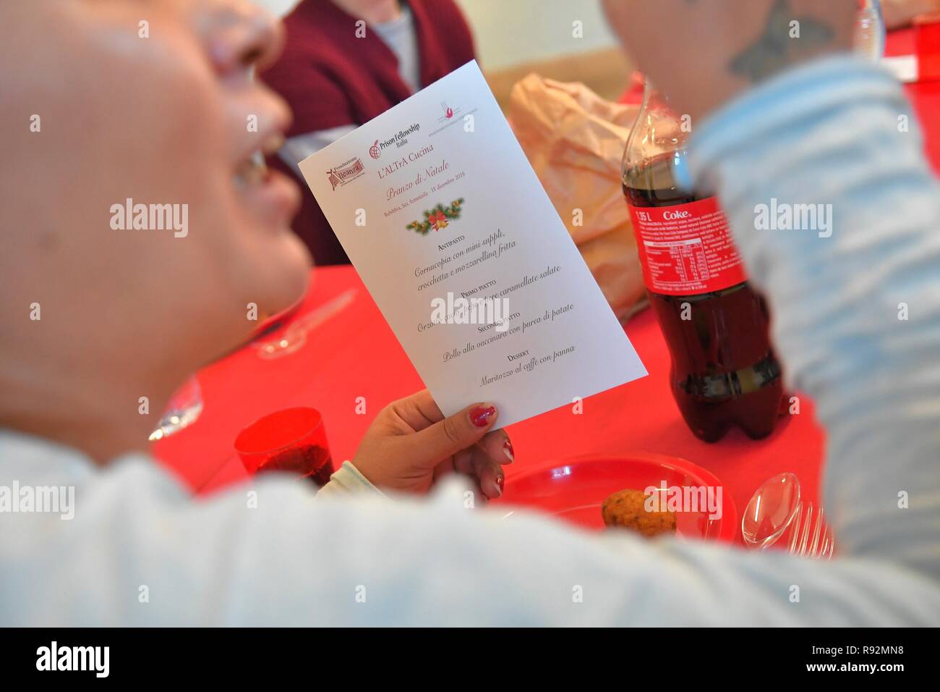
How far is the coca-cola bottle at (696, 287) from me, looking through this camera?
911 mm
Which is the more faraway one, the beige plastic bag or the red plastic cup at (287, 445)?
the beige plastic bag
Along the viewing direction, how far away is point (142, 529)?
598 mm
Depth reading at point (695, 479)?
897 mm
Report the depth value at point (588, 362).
891 mm
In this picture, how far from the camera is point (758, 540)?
831 mm
